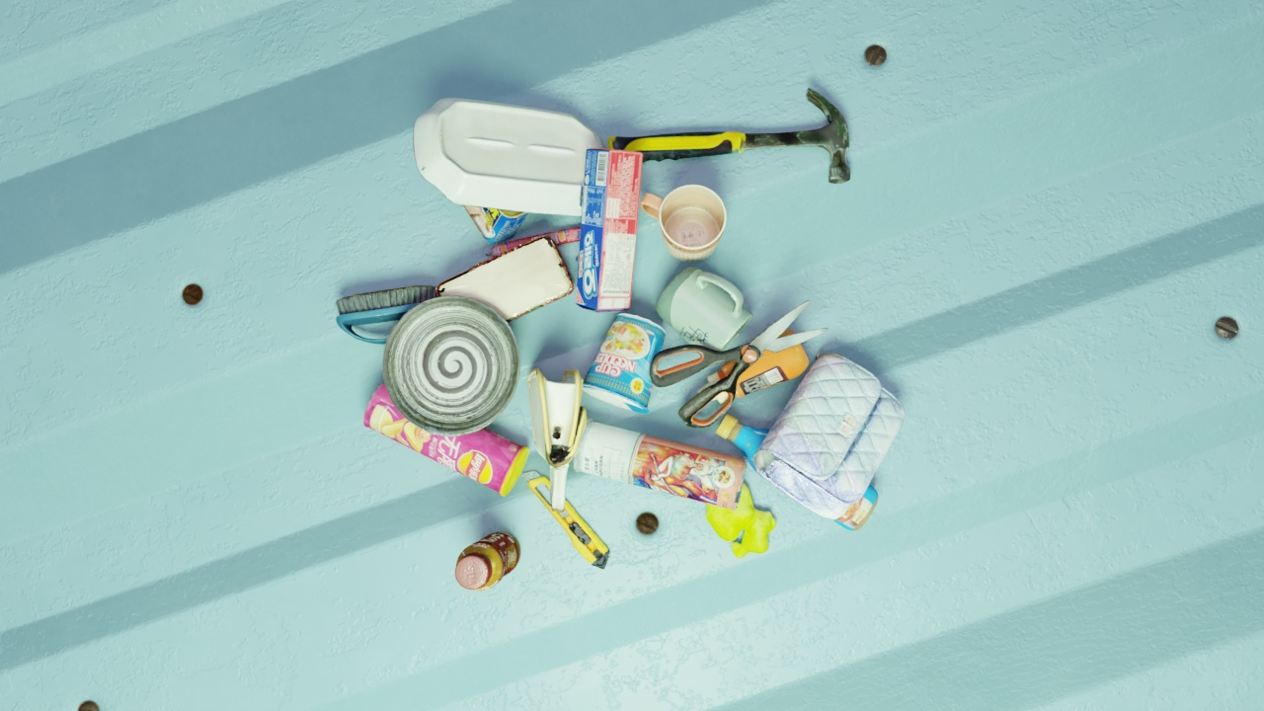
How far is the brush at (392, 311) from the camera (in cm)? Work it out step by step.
Edge pixels: (337, 309), (436, 293)
Actual size parallel to the image plane ≈ 13.5 cm
Size in the image = sqrt((436 - 337)^2 + (309 - 293)^2) = 100 px
Focal length ≈ 910 px
Depth = focal length * actual size / size in the image = 910 * 13.5 / 100 = 122.8 cm
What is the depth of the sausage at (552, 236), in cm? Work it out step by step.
Edge pixels: (488, 251), (579, 234)
Actual size parallel to the image plane ≈ 12.6 cm
Size in the image = sqrt((579 - 488)^2 + (251 - 234)^2) = 93 px
Depth = focal length * actual size / size in the image = 910 * 12.6 / 93 = 123.3 cm
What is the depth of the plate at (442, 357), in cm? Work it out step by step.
Edge pixels: (450, 295), (450, 435)
Actual size parallel to the image plane ≈ 17.9 cm
Size in the image = 435 - 295 = 140 px
Depth = focal length * actual size / size in the image = 910 * 17.9 / 140 = 116.3 cm
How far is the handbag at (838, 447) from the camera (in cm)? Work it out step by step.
Edge pixels: (873, 374), (792, 499)
Actual size parallel to the image plane ≈ 18.5 cm
Size in the image = sqrt((873 - 792)^2 + (499 - 374)^2) = 149 px
Depth = focal length * actual size / size in the image = 910 * 18.5 / 149 = 113.0 cm
